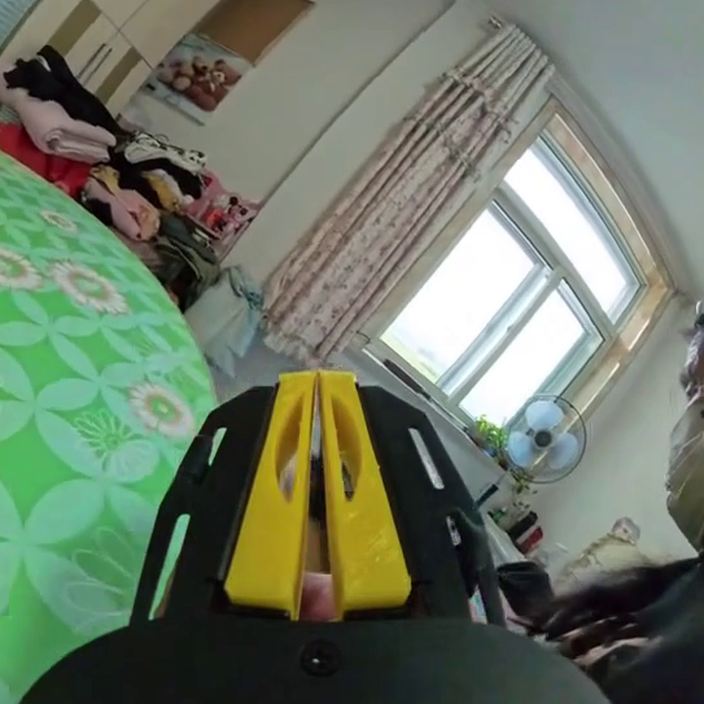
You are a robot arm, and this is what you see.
Between the surface at [406, 138] and the surface at [511, 336], the one more in the foreground is the surface at [406, 138].
The surface at [419, 292] appears at a camera distance of 2.55 meters.
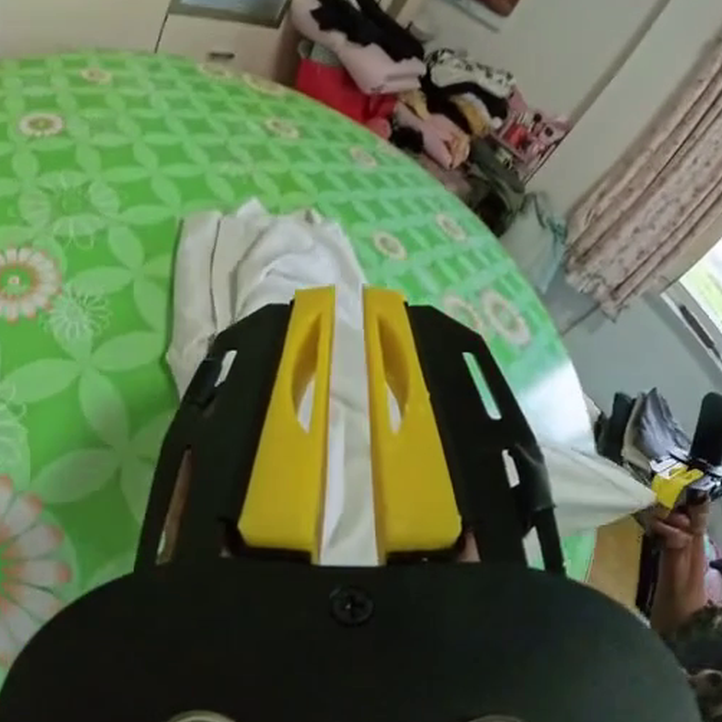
Between the surface at [637, 235] and the surface at [82, 164], the one more in the foreground is the surface at [82, 164].
The surface at [627, 322] appears at a camera distance of 2.10 meters.
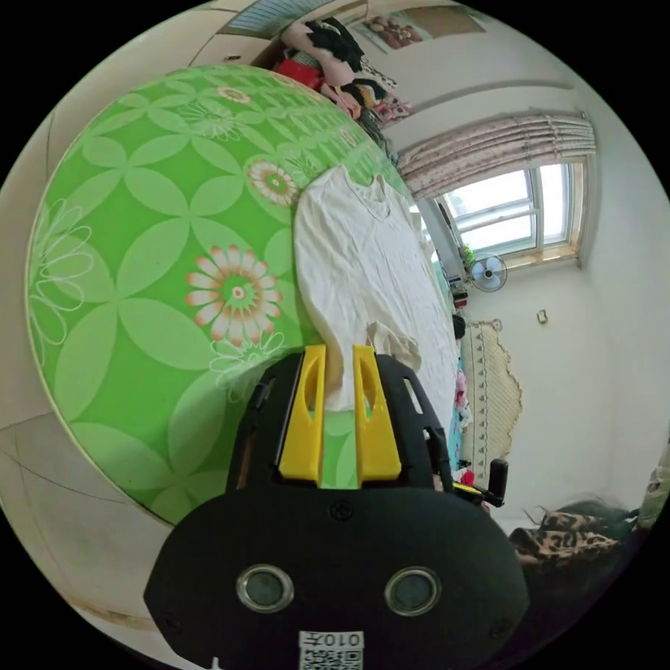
Between the surface at [286, 211] and the surface at [403, 257], the one more in the foreground is the surface at [286, 211].
The surface at [179, 481] appears at a camera distance of 0.09 meters.
